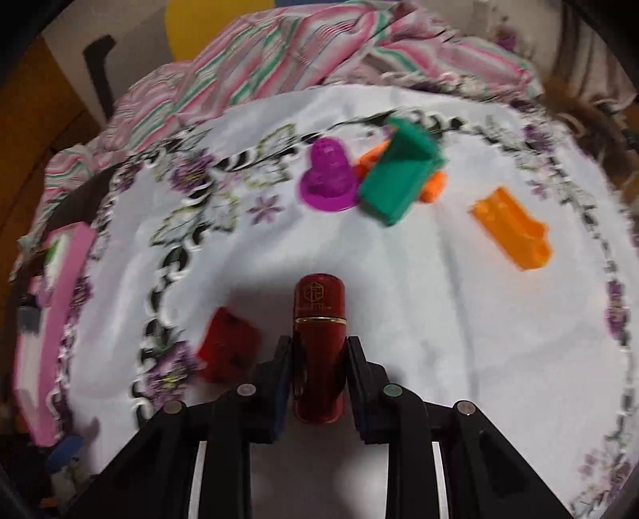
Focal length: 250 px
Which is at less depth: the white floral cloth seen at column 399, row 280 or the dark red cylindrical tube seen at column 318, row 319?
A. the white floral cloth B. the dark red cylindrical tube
B. the dark red cylindrical tube
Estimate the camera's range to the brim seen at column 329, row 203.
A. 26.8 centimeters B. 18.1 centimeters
B. 18.1 centimeters
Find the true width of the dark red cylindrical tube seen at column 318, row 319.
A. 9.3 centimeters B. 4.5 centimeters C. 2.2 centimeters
C. 2.2 centimeters
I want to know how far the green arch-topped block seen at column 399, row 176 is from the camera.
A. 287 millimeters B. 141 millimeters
B. 141 millimeters
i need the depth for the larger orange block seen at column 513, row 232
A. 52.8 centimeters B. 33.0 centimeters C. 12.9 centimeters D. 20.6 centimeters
C. 12.9 centimeters
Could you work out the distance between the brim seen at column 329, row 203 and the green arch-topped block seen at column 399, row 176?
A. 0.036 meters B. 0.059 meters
B. 0.059 meters
